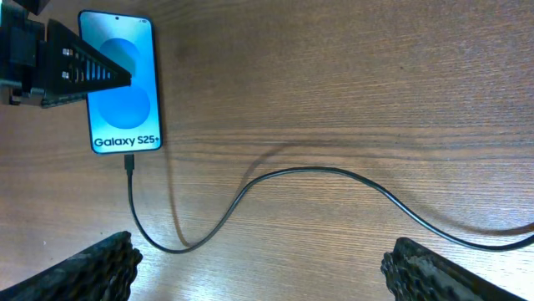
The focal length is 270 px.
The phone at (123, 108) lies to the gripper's left.
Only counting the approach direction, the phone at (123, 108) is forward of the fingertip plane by 0.233 m.
